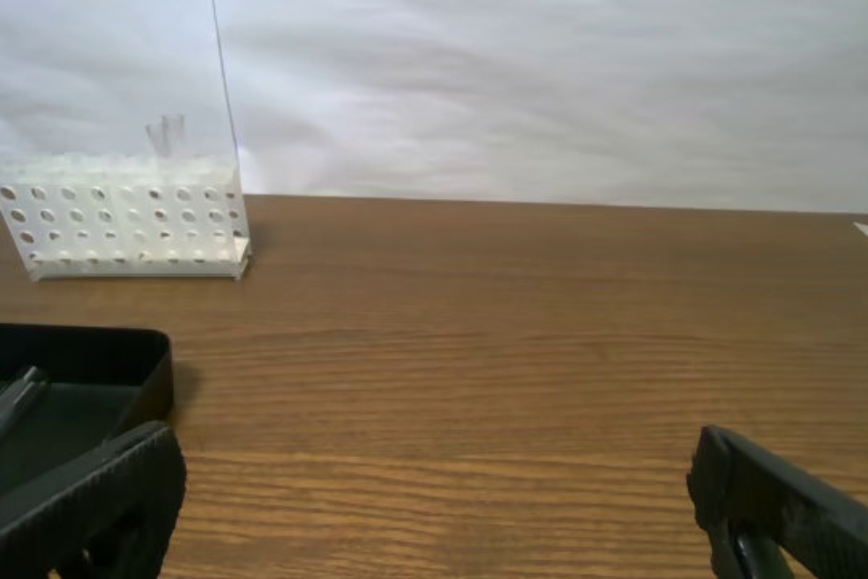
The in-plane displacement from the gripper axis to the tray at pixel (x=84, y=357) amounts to 9.0 inches left and 4.7 inches down.
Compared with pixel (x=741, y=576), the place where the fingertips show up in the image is higher.
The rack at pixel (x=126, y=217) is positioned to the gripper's left.
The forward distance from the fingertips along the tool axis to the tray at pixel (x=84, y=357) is 7.8 inches.
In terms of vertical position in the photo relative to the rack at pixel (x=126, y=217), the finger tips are further down.
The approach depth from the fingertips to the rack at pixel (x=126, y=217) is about 13.1 inches.
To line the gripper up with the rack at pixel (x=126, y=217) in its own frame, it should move 10.3 inches left and 3.0 inches down.
